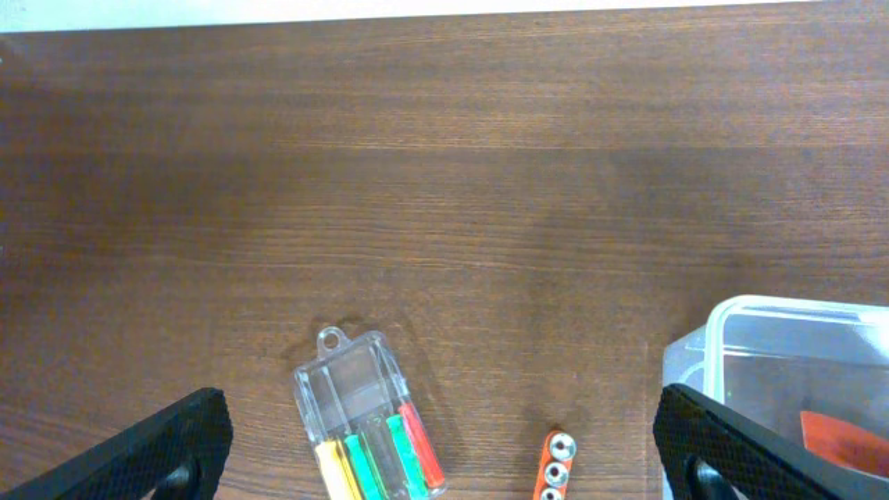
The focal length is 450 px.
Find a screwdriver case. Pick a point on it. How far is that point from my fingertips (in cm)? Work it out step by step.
Where the fingertips would meet: pixel (441, 411), depth ≈ 9.5 cm
Screwdriver case: pixel (375, 456), depth ≈ 29.7 cm
Forward = object depth - fingertip depth = 29.7 - 9.5 = 20.2 cm
Right of the fingertips ≈ -4.5 cm
Down from the fingertips ≈ 10.1 cm
Total distance = sqrt(forward^2 + right^2 + down^2) = sqrt(20.2^2 + (-4.5)^2 + 10.1^2) = 23.0 cm
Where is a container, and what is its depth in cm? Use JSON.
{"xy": [785, 356], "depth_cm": 29.8}
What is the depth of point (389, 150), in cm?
38.4
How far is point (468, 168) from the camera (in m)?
0.371
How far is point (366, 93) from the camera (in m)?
0.407
